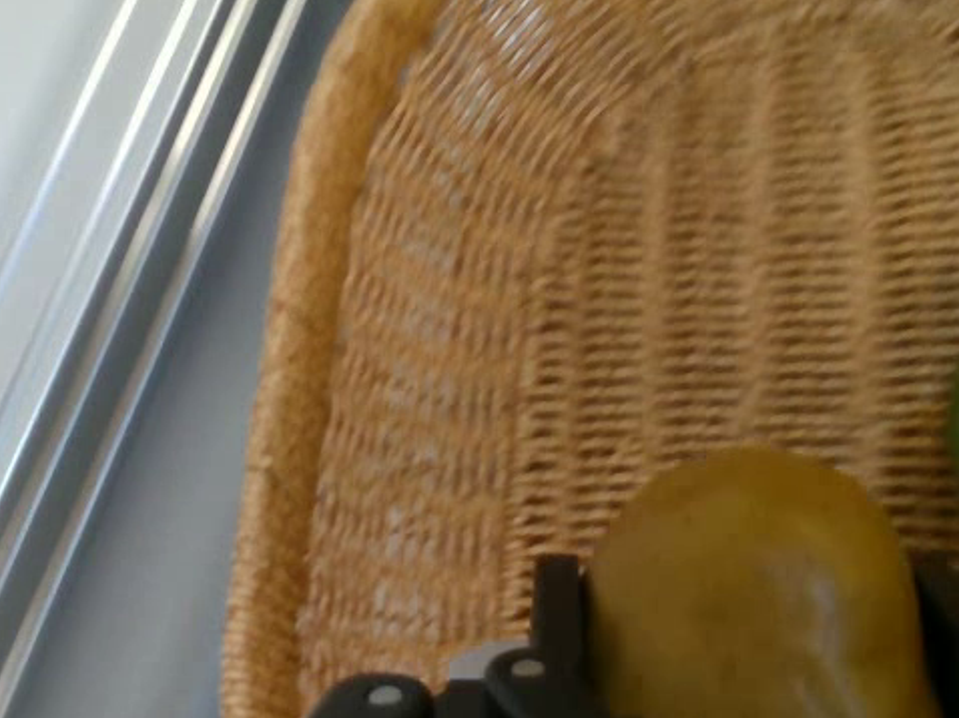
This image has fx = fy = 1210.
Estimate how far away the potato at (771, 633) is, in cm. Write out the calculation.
Physical span ≈ 4.2 cm
Edges: (597, 663), (918, 609)
Span in the image = sqrt((918 - 597)^2 + (663 - 609)^2) = 326 px
Distance = focal length * physical span / span in the image = 1210 * 4.2 / 326 = 15.6 cm
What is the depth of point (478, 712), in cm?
13.7
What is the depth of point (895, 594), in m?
0.16
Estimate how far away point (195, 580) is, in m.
0.53
